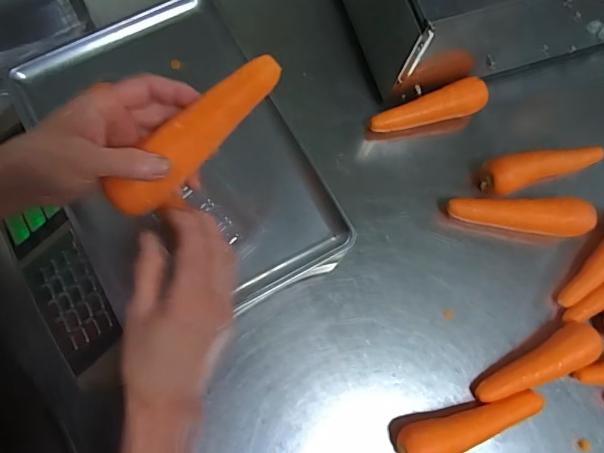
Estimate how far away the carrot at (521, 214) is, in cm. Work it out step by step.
Endpoints: (448, 216), (597, 216)
Real size ≈ 19.0 cm
Size in pixels = 597 - 448 = 149 px
Focal length ≈ 430 px
Distance from the camera = focal length × real size / size in pixels = 430 × 19.0 / 149 = 54.8 cm
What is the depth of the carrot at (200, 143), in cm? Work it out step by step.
Endpoints: (117, 209), (274, 58)
Real size ≈ 16.0 cm
Size in pixels = √((274 - 117)² + (209 - 58)²) = 218 px
Distance from the camera = focal length × real size / size in pixels = 430 × 16.0 / 218 = 31.6 cm
